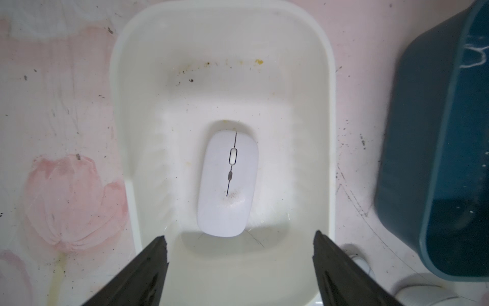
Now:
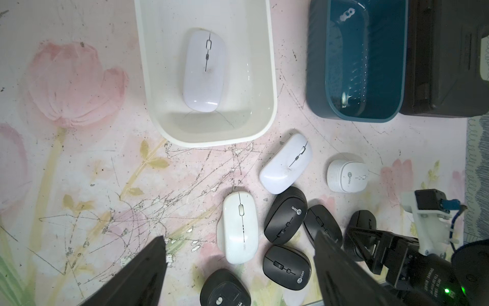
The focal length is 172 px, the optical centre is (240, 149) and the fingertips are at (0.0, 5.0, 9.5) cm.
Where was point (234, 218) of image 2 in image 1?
out of view
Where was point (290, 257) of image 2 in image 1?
out of view
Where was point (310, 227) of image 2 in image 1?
out of view
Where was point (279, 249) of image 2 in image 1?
out of view
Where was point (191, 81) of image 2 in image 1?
[207, 202]
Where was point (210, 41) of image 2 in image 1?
[235, 150]
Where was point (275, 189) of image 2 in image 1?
out of view
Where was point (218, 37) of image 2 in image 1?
[247, 136]
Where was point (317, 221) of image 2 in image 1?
out of view
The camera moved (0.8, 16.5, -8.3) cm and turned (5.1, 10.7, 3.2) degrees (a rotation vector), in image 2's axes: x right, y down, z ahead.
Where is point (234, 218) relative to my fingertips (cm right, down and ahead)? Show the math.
Same point in image 1: out of view, so can't triangulate
Estimated depth ≈ 26.6 cm
Right of the camera ≈ -1.0 cm
Down from the camera ≈ 10.1 cm
Offset = (right, down, depth) - fingertips = (-1.0, 10.1, 26.6) - (0.0, 5.0, 9.5) = (-1.0, 5.1, 17.1) cm
Between the fingers? no
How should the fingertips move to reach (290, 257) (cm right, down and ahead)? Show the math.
Same point in image 1: out of view, so can't triangulate
Estimated depth ≈ 29.7 cm
Right of the camera ≈ 8.7 cm
Down from the camera ≈ 17.6 cm
Offset = (right, down, depth) - fingertips = (8.7, 17.6, 29.7) - (0.0, 5.0, 9.5) = (8.7, 12.6, 20.2) cm
Between the fingers? no
